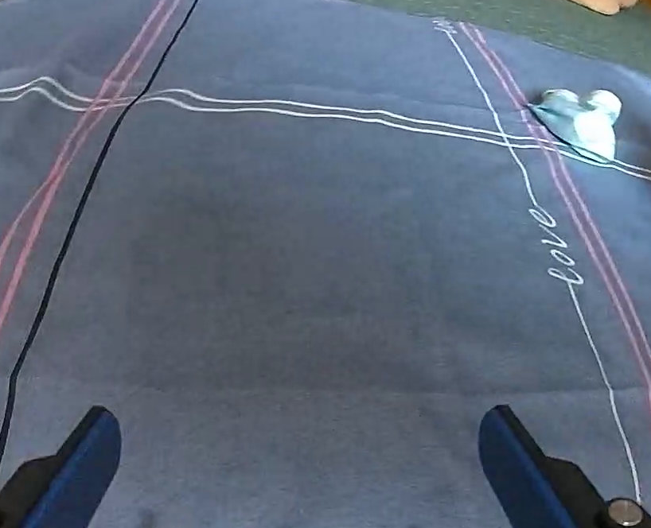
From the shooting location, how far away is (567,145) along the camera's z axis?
0.378 metres

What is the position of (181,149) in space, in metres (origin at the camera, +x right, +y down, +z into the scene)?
(-0.090, -0.073, 0.295)

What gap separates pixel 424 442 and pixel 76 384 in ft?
0.486

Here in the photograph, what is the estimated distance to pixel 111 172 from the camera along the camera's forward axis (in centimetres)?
27.2

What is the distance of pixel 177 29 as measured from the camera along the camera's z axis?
0.424m

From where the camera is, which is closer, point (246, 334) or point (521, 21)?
point (246, 334)

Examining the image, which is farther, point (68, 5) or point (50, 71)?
point (68, 5)

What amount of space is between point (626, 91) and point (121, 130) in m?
0.584

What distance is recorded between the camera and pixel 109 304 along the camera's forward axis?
212 millimetres

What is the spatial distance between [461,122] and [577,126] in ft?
0.327

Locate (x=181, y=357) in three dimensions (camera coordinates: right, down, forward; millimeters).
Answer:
(-62, 40, 200)

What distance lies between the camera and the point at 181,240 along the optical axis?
0.245 m

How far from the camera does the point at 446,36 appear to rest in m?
0.506

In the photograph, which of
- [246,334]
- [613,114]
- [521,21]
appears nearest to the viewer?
[246,334]

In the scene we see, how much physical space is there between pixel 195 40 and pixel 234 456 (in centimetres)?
37.5

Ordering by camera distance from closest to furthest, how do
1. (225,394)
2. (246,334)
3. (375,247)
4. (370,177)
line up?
1. (225,394)
2. (246,334)
3. (375,247)
4. (370,177)

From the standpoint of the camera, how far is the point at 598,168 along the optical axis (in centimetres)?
36.6

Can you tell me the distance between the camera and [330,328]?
223 mm

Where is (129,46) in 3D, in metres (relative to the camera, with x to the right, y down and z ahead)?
(-0.175, -0.199, 0.387)

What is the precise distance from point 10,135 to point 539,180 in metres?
0.378

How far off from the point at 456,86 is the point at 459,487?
0.352 m

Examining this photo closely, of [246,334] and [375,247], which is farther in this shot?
[375,247]

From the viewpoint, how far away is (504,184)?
0.322 m
